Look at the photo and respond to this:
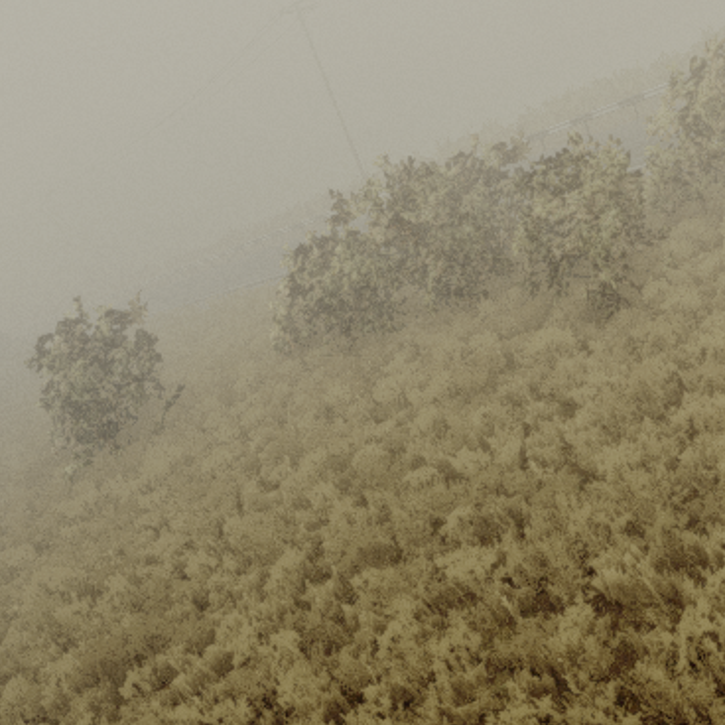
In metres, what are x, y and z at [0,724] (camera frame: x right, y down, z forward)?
(-4.47, 4.48, 8.22)

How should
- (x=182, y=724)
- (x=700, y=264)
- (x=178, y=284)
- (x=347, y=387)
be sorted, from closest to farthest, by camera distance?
(x=182, y=724), (x=700, y=264), (x=347, y=387), (x=178, y=284)

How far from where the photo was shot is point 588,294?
10665mm

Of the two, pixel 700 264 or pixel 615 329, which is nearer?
pixel 615 329

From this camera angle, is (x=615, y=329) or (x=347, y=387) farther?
(x=347, y=387)

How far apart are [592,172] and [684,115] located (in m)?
3.33

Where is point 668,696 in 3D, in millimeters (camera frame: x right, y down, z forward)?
(2226, 2413, 4539)

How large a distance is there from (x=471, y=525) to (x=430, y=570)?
3.99 ft

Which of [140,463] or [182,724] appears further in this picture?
[140,463]

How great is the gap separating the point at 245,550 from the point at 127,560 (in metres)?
2.57

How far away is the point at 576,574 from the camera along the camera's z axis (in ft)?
19.7

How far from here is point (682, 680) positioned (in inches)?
189

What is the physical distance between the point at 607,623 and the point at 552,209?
7225 millimetres

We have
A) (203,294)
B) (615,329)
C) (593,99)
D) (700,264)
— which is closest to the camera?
(615,329)

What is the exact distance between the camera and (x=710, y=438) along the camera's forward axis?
6.48 meters

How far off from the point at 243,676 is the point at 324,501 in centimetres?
275

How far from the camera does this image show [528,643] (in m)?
5.33

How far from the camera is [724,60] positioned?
39.0ft

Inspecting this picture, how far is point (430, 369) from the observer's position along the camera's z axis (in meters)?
11.8

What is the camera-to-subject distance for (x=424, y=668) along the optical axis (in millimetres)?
5861

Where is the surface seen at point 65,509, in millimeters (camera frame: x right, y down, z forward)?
(-6129, 3034, 13529)

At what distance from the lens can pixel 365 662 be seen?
625 centimetres
